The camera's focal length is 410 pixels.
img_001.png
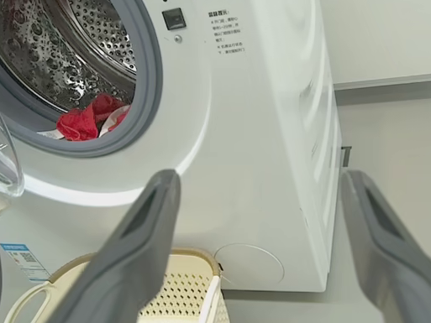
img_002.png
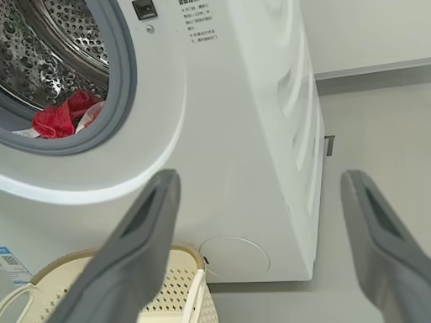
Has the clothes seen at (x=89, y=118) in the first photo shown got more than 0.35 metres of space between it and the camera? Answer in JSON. {"value": true}
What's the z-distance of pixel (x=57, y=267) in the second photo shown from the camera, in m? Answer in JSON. {"value_m": 0.647}
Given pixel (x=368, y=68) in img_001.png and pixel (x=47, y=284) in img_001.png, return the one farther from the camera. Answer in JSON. {"value": "pixel (x=368, y=68) in img_001.png"}
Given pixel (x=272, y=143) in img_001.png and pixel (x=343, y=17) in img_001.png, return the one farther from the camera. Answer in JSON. {"value": "pixel (x=343, y=17) in img_001.png"}
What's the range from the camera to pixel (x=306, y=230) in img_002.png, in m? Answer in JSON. {"value_m": 0.616}
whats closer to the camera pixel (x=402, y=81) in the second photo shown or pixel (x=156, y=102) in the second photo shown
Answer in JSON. {"value": "pixel (x=156, y=102) in the second photo shown"}
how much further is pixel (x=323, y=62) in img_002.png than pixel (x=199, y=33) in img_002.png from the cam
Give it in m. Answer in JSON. {"value_m": 0.617}
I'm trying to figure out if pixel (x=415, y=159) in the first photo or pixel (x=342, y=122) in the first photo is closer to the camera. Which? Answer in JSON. {"value": "pixel (x=415, y=159) in the first photo"}
